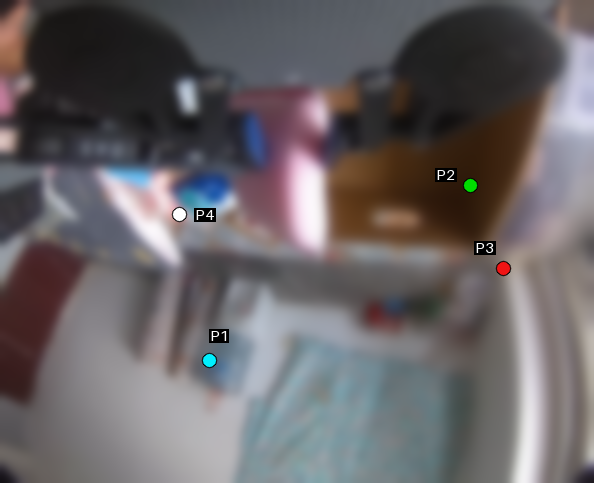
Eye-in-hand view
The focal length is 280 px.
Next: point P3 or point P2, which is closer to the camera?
Point P2.

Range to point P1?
5.0 ft.

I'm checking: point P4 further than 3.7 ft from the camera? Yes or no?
No.

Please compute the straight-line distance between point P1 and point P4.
4.3 ft.

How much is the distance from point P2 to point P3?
4.0 ft.

